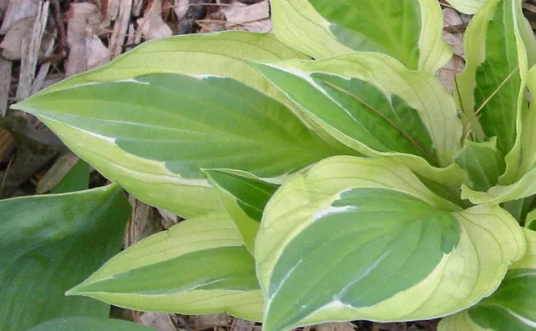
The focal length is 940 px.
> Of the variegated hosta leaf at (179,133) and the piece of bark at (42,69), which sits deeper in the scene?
The piece of bark.
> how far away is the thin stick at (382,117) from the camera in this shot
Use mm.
401 millimetres.
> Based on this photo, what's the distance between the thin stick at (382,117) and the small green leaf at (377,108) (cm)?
0.5 centimetres.
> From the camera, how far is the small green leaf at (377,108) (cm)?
39.8 centimetres.
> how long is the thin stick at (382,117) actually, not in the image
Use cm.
5.9 centimetres.
